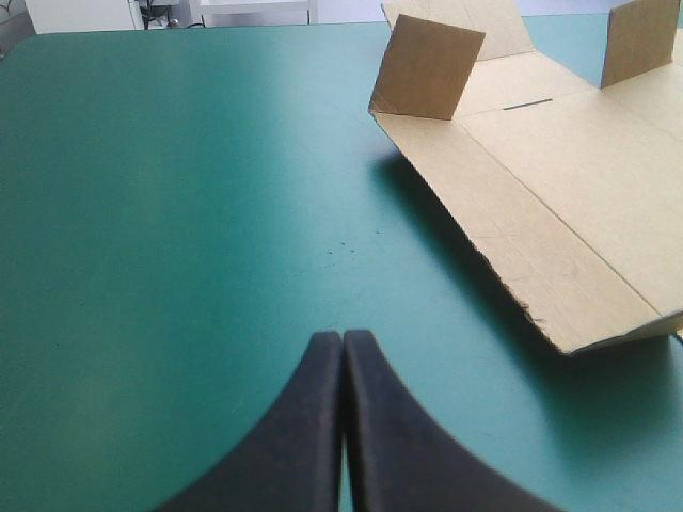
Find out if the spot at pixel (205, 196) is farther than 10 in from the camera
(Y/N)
Y.
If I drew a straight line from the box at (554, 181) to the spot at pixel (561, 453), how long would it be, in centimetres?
That's roughly 22.7 cm.
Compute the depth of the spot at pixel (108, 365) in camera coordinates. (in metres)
Its depth is about 0.306 m.
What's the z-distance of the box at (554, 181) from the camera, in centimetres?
Looks like 42.7 cm.
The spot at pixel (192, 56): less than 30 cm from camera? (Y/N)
N.
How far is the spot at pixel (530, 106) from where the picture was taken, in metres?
Around 0.508 m.
